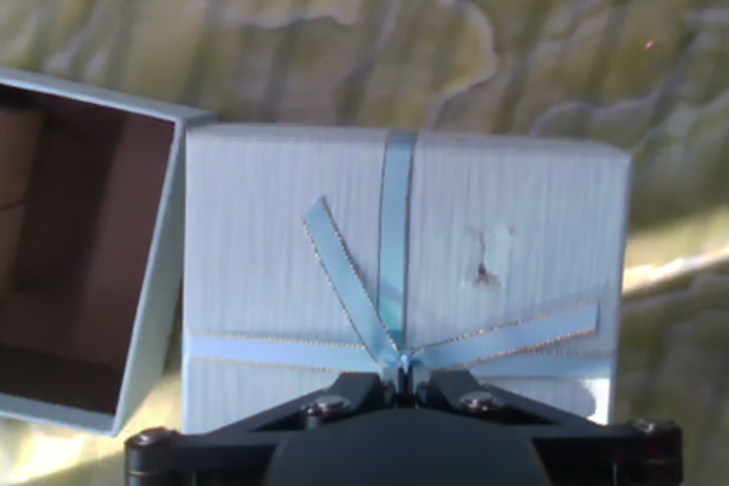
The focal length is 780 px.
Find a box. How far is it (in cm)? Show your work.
Position in the image: (505, 236)
Edges: (184, 277), (618, 287)
Size in pixels = sqrt((618 - 184)**2 + (287 - 277)**2) = 434 px
True size ~ 9.8 cm
Depth = focal length * true size / size in pixels = 780 * 9.8 / 434 = 17.6 cm
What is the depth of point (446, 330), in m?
0.177
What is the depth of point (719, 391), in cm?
41.7
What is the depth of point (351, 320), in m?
0.177
